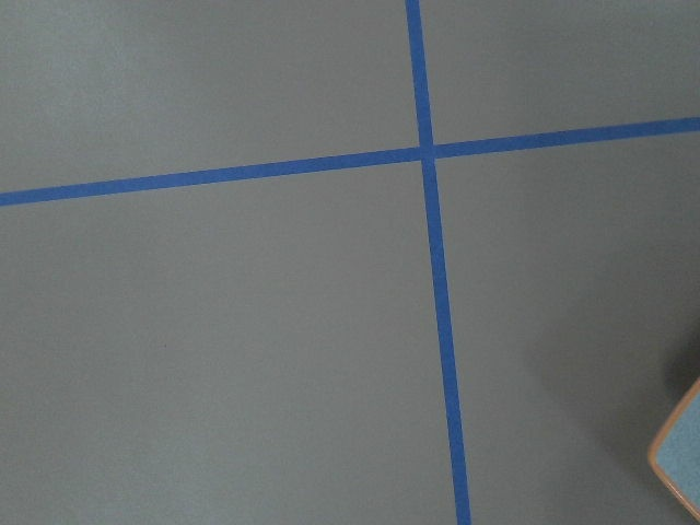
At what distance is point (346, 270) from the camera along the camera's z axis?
1.224 feet

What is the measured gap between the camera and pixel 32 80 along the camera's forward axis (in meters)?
0.389

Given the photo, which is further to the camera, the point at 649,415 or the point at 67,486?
the point at 67,486

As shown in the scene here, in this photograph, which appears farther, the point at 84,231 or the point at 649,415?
the point at 84,231

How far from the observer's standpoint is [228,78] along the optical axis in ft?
1.246

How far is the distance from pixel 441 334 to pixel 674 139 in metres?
0.216

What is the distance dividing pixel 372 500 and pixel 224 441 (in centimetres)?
11.7

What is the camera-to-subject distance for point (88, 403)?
0.384 meters

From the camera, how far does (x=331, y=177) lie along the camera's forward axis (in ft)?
1.229

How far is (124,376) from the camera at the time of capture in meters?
0.382

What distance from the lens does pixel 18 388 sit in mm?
387

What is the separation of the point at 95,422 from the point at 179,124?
235mm

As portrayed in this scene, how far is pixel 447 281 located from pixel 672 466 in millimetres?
175

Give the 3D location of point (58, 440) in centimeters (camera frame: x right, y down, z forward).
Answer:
(-22.2, 13.4, 38.5)

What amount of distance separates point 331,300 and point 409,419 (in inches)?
4.07

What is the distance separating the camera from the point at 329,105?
0.375 meters

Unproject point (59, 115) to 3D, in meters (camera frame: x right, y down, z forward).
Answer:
(-0.222, -0.114, 0.387)

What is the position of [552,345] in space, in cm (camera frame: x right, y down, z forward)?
(14.6, 5.8, 36.4)

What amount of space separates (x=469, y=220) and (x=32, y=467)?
380 mm

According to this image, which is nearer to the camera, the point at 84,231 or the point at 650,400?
the point at 650,400

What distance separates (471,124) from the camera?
369mm
